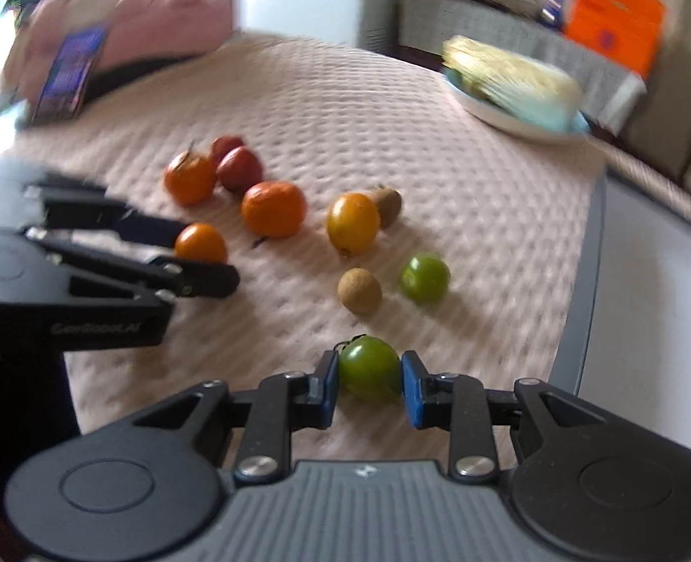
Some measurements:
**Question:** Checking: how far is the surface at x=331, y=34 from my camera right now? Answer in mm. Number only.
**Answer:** 1607

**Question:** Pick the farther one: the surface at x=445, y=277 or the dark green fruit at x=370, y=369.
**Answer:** surface at x=445, y=277

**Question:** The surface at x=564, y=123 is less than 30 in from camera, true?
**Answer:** yes

